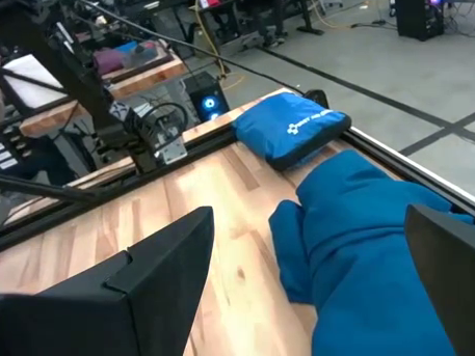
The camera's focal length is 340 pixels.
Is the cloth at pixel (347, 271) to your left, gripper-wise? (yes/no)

No.

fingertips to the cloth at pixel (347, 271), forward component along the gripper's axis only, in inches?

About 7 in.

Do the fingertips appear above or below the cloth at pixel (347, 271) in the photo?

Above.

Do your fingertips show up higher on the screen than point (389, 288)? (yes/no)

Yes.

